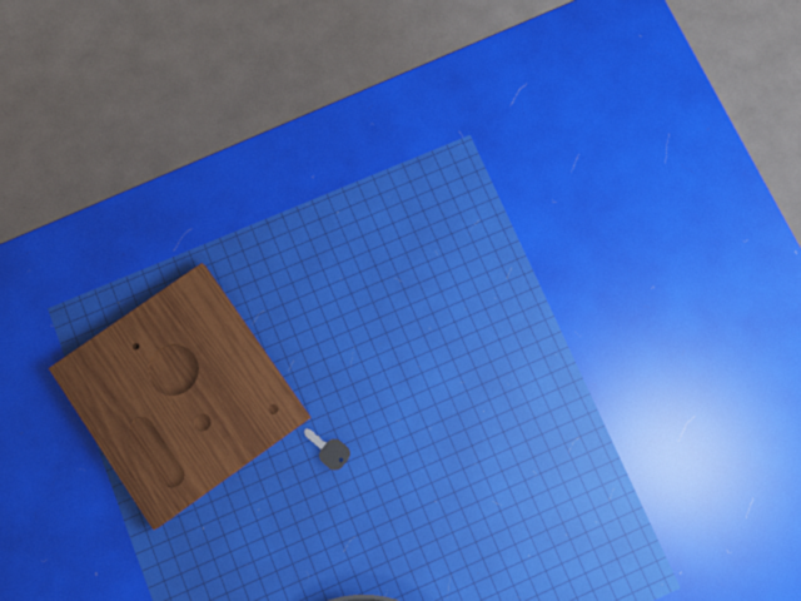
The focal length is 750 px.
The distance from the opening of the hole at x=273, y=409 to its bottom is 0.3 cm.
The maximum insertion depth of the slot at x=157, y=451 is 0.4 cm.
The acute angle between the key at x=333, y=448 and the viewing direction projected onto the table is 52 degrees.
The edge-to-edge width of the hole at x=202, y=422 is 1.4 cm.
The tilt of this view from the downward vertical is 9 degrees.
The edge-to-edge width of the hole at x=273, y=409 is 0.8 cm.
